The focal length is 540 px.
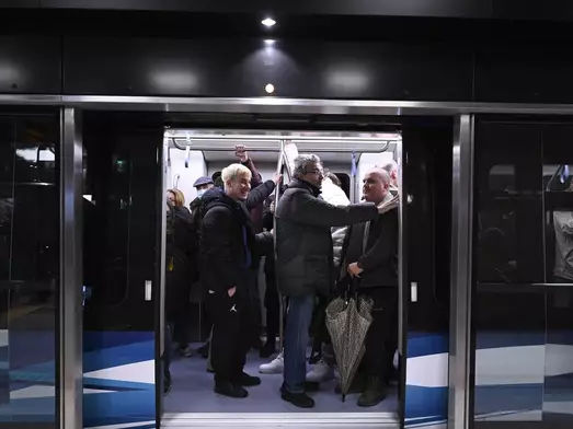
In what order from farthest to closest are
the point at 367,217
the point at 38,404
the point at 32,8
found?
the point at 367,217 → the point at 38,404 → the point at 32,8

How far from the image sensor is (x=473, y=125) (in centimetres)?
305

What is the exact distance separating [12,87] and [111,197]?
0.84 meters

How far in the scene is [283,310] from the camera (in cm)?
493

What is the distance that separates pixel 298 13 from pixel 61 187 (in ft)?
5.14

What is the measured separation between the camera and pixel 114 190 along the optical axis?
3352 millimetres

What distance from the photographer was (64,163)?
9.71ft

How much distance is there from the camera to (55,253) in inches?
117

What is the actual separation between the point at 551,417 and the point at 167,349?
8.58 feet

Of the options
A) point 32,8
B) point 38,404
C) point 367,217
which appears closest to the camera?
point 32,8

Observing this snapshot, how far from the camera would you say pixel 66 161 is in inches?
116

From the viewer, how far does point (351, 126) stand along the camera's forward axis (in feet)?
11.7

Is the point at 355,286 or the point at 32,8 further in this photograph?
the point at 355,286

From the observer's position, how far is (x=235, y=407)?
3.80m

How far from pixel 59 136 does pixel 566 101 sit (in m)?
2.81

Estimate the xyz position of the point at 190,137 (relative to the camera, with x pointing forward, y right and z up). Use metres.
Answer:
(4.81, -0.86, 0.69)

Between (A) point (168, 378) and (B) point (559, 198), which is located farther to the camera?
(A) point (168, 378)

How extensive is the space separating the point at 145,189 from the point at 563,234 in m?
2.57

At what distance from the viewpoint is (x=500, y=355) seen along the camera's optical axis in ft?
10.8

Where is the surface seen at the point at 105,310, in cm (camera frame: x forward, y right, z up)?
(334, -112, -59)

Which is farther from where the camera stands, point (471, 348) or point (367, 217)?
point (367, 217)

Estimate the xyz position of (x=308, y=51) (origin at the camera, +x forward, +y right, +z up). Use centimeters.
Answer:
(293, 12, 88)

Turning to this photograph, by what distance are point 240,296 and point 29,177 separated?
1.70 m
